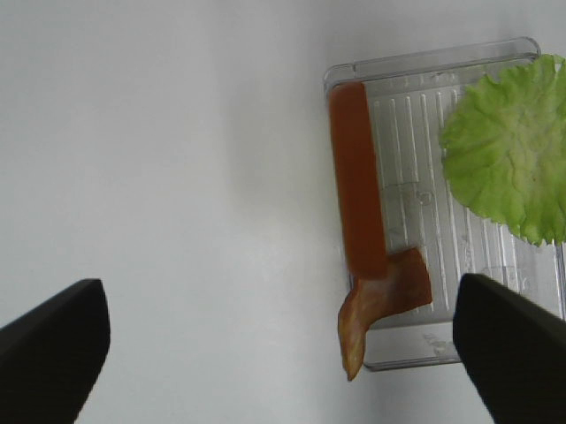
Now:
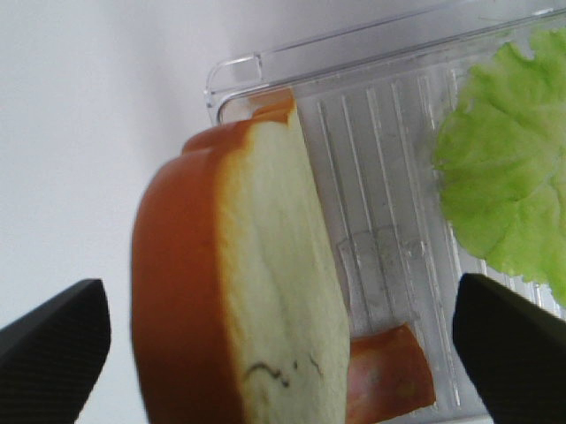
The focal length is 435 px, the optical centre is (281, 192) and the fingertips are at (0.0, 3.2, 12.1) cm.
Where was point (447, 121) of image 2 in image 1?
[450, 118]
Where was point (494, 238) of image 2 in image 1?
[474, 193]
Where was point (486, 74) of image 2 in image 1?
[473, 91]
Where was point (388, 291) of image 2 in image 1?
[406, 225]
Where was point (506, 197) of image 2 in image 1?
[482, 164]
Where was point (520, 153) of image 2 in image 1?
[490, 137]
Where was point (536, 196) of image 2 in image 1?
[499, 163]
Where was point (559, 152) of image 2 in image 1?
[511, 136]
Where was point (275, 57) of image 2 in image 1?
[362, 67]
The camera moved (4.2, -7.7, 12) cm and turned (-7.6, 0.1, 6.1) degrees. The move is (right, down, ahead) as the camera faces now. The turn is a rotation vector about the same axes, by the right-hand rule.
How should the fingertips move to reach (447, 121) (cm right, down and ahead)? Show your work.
In image 1: (450, 118)
Lens distortion: small
With the camera's turn undone = (450, 118) rotated by (7.6, -0.1, -6.1) degrees = (443, 39)
Shift in y = 39 − 121 = -82 px
Pixels from centre = 39 − 192 = -153 px
Depth = (focal length × move down − pixels from centre × move ahead) / shift = (435 × (-7.7) − (-153) × 12) / (-82) = (-3349.5 − (-1836)) / (-82) = -1513.5 / (-82) = 18.5 cm
Right of the camera = (x − centre x) × depth / focal length = (447 − 281) × 18.5 / 435 = 7.1 cm
Down from the camera = (y − centre y) × depth / focal length = (121 − 192) × 18.5 / 435 = -3.0 cm
Offset = (right, down, depth) − fingertips = (7.1, -3.0, 18.5) − (0.0, 3.2, 12.1) = (7.1, -6.2, 6.4) cm
Is that point where the fingertips would close? no
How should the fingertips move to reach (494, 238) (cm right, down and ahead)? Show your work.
In image 1: (474, 193)
Lens distortion: small
With the camera's turn undone = (474, 193) rotated by (7.6, -0.1, -6.1) degrees = (471, 114)
Shift in y = 114 − 238 = -124 px
Pixels from centre = 114 − 192 = -78 px
Depth = (focal length × move down − pixels from centre × move ahead) / shift = (435 × (-7.7) − (-78) × 12) / (-124) = (-3349.5 − (-936)) / (-124) = -2413.5 / (-124) = 19.5 cm
Right of the camera = (x − centre x) × depth / focal length = (494 − 281) × 19.5 / 435 = 9.5 cm
Down from the camera = (y − centre y) × depth / focal length = (238 − 192) × 19.5 / 435 = 2.1 cm
Offset = (right, down, depth) − fingertips = (9.5, 2.1, 19.5) − (0.0, 3.2, 12.1) = (9.5, -1.1, 7.4) cm
Is that point where the fingertips would close? no
